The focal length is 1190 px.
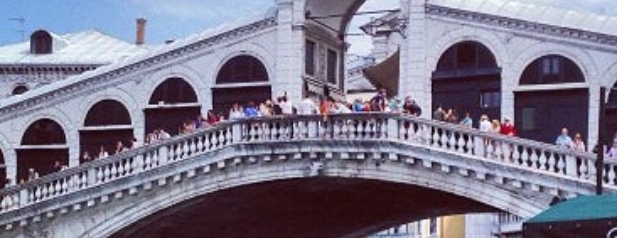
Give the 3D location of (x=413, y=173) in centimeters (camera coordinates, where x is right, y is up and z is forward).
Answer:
(244, -125, 2758)

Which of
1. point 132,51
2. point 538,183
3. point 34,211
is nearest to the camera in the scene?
point 538,183

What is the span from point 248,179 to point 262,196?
2605mm

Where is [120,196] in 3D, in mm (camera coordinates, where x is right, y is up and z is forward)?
(-4758, -1965, 30543)

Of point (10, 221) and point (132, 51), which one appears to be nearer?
point (10, 221)

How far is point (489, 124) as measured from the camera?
2707cm

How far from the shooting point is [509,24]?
100ft

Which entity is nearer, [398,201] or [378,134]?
[378,134]

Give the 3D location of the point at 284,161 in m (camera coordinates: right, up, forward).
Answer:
(-0.59, -1.02, 29.06)

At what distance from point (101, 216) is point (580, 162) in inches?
494

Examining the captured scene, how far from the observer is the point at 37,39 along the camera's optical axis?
51.1 metres

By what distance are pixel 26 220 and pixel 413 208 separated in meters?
11.1

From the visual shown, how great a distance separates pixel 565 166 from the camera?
2541cm

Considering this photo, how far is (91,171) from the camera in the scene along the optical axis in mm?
30843

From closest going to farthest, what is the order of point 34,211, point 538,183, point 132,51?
1. point 538,183
2. point 34,211
3. point 132,51

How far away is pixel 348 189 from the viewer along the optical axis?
103 feet

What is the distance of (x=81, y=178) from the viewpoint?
3102cm

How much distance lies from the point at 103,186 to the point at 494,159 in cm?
1017

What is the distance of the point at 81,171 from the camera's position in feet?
102

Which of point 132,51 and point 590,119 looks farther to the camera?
point 132,51

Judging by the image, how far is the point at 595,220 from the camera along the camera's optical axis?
12.5 meters

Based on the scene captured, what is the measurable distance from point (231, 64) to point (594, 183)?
42.2 feet

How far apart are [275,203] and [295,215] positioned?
8.61 ft
